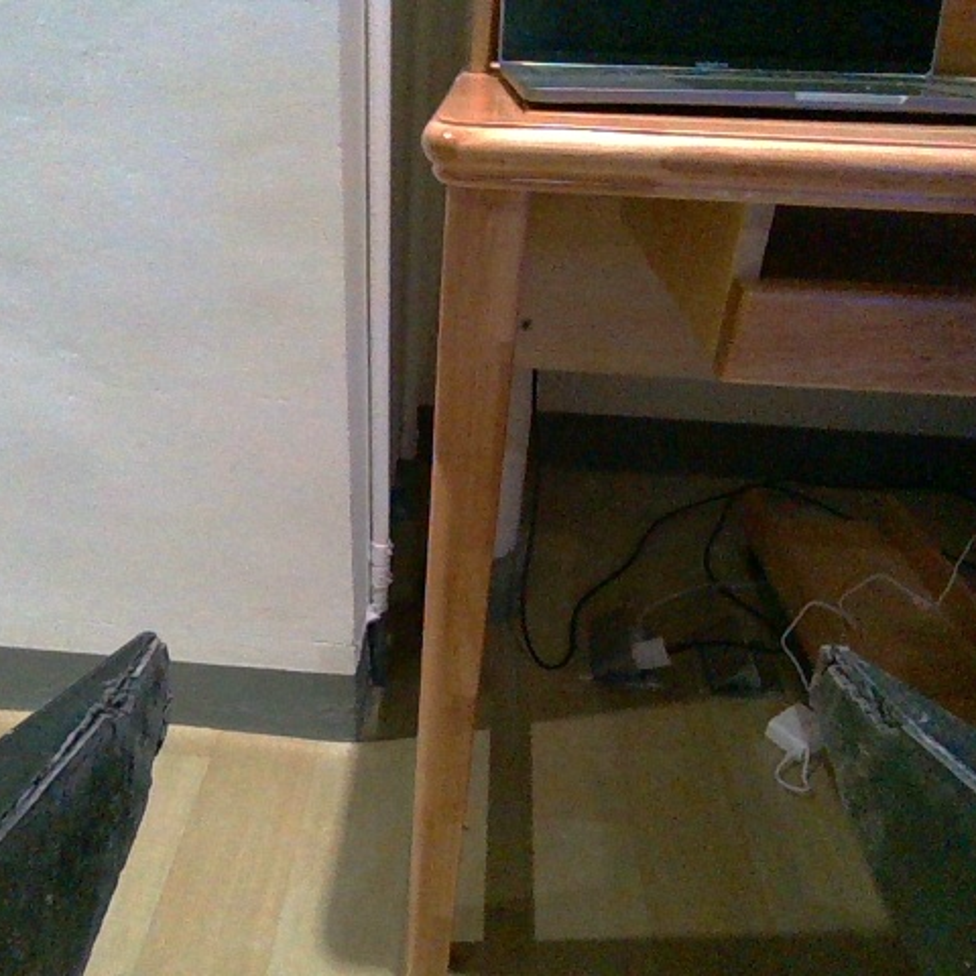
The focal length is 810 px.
Query: In gripper-forward terms, how far away is the desk leg from the tips? Answer in mm. Return JSON.
Result: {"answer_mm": 309}
Query: Gripper pointing at the desk leg with under 10 millimetres of offset from its axis? Return JSON.
Result: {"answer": false}
